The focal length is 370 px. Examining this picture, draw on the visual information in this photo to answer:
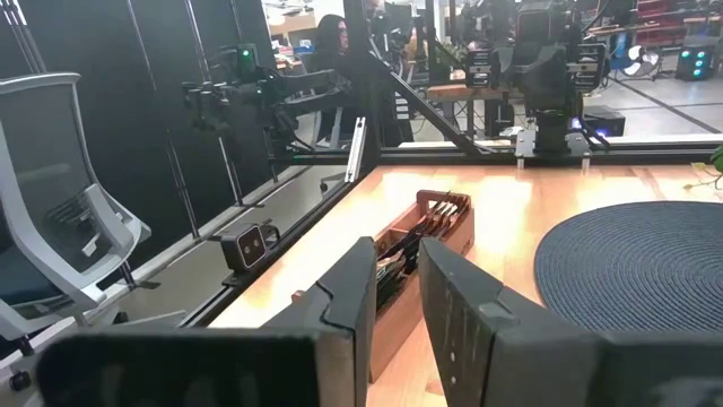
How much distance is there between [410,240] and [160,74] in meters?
2.38

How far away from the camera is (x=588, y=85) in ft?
1.64

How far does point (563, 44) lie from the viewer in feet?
1.64

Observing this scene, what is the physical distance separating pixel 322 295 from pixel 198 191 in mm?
2659

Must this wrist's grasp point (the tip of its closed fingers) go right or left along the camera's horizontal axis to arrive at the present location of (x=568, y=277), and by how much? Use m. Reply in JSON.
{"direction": "right", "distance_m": 0.202}

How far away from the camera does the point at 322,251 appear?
493mm

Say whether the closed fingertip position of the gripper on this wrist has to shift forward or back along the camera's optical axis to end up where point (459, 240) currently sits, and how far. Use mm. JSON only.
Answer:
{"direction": "forward", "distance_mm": 299}

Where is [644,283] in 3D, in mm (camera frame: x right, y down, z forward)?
(274, 77, 350)

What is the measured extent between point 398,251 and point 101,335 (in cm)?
33.2

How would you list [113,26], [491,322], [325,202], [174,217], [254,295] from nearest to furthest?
[491,322] → [254,295] → [325,202] → [113,26] → [174,217]

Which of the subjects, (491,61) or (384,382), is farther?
(491,61)

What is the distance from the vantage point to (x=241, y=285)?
0.43 m

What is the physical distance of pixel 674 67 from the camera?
3.66 metres

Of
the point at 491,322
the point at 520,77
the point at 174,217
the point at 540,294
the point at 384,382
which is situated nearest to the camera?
the point at 491,322

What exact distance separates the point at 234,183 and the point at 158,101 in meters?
0.81

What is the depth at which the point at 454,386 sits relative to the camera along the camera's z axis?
0.08m

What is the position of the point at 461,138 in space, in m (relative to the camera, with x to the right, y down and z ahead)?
(0.199, -0.128, 0.722)

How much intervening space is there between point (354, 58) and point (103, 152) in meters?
1.80

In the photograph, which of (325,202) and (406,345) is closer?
(406,345)

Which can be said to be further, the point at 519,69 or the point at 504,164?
the point at 504,164

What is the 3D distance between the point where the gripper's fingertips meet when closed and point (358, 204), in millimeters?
518

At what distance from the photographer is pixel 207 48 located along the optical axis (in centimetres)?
248.3

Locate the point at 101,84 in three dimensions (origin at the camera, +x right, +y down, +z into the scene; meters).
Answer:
(-1.356, -0.622, 1.895)

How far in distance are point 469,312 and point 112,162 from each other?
2.34 metres

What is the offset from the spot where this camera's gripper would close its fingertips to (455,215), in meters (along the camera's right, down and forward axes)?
(0.099, -0.005, 0.310)

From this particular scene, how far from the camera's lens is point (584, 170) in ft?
2.07

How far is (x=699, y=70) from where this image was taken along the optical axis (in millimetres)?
3575
